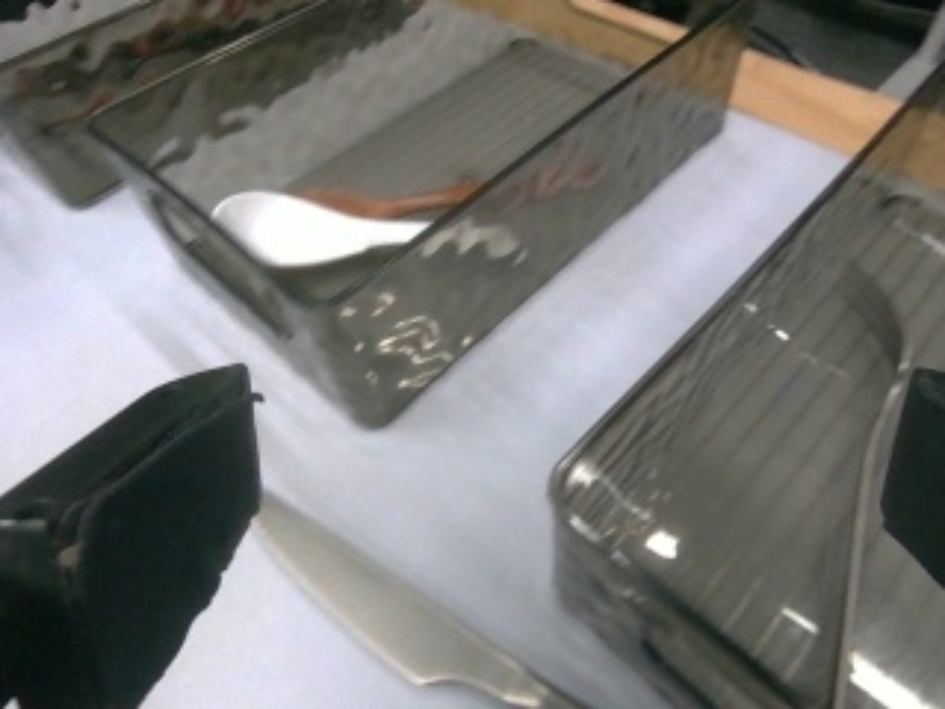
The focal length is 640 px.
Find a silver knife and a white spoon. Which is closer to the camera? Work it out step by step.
Silver knife: at (397, 621), depth ≈ 20.5 cm
White spoon: at (326, 225), depth ≈ 28.6 cm
Compare the depths: 20.5 < 28.6
Closer to the camera: silver knife
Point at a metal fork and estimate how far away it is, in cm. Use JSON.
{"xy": [869, 471], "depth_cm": 22.4}
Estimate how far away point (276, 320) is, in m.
0.23
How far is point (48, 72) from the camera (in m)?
0.29
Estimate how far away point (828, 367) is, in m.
0.25
